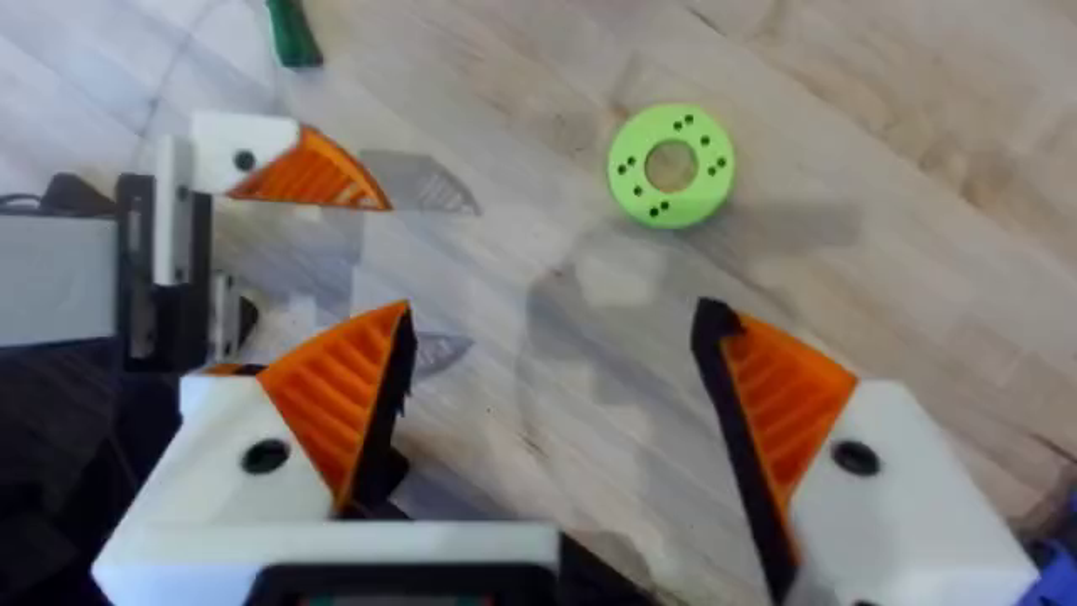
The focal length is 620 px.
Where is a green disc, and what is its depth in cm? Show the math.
Position in the image: (679, 123)
Edge pixels: (608, 166), (734, 166)
Size in the image = 734 - 608 = 126 px
Actual size ≈ 8.7 cm
Depth = focal length · actual size / size in the image = 620 · 8.7 / 126 = 42.8 cm
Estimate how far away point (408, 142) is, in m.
0.473
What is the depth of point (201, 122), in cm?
29.7
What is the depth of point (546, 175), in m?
0.464
